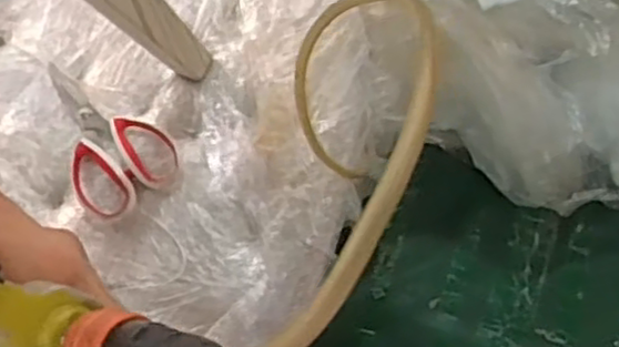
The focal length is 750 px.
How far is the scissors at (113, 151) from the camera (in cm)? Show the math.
Edges: (48, 72), (177, 151)
Physical size across the line of sight ≈ 14.6 cm
Apparent size = √((177 − 48)² + (151 − 72)²) = 151 px
Distance = focal length × physical size / apparent size = 750 × 14.6 / 151 = 72.5 cm
